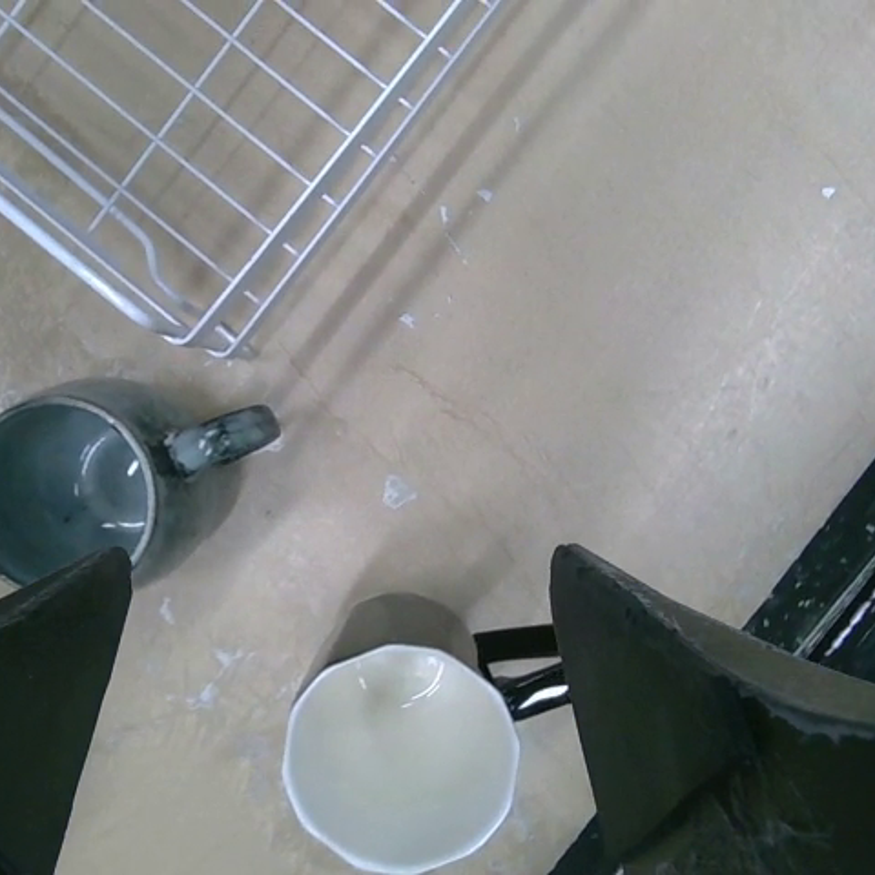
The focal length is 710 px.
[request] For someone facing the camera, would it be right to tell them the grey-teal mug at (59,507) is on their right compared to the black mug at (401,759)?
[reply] yes
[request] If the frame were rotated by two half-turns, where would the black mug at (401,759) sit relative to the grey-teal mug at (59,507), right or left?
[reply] right
